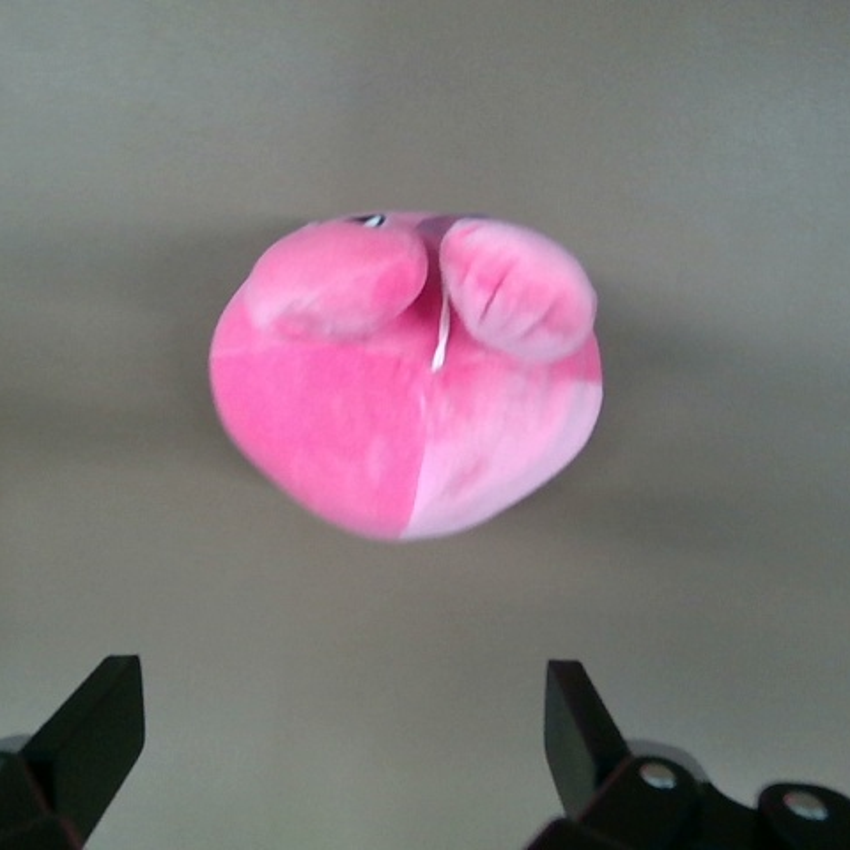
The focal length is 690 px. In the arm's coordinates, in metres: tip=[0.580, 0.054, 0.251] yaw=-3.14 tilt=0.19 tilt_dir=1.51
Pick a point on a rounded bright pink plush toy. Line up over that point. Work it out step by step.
Rounded bright pink plush toy: pixel (406, 367)
Going straight down, the gripper lands at: (370, 488)
Error right in the image ≈ 0.014 m
Error up in the image ≈ 0.052 m
Image right, in the arm's axes = (cos(yaw), sin(yaw)) = (cos(-3.14), sin(-3.14)) = (-1.000, -0.002)
Image up, in the arm's axes = (-sin(yaw), cos(yaw)) = (0.002, -1.000)
Move = error right × image right + error up × image up = 0.014 × (-1.000, -0.002) + 0.052 × (0.002, -1.000) = (-0.014, -0.052) m
New position = tip + move = (0.580, 0.054) + (-0.014, -0.052) = (0.566, 0.002) m
Distance to move = √((-0.014)² + (-0.052)²) = 0.054 m
Lined up to begin with (within 0.02 m)? 0.054 ≥ 0.02, so no
